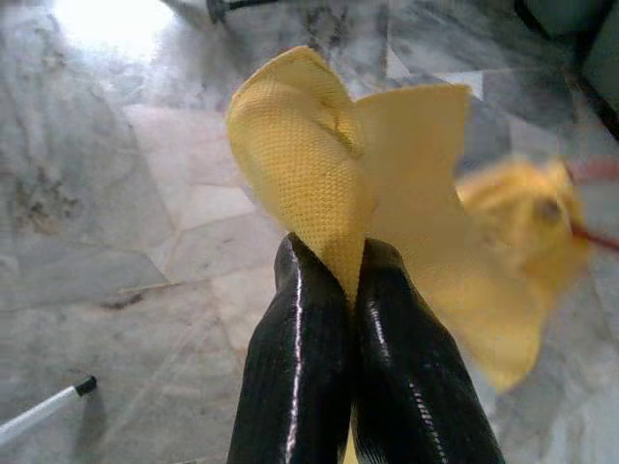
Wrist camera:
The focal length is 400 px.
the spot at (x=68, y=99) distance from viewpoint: 0.934 m
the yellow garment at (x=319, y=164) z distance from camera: 0.077 m
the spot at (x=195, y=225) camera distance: 0.799 m
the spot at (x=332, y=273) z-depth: 0.069 m
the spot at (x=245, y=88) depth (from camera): 0.090 m
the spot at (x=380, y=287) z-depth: 0.065 m
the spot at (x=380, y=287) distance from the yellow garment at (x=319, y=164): 0.028 m
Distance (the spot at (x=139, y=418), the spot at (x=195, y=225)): 0.361 m
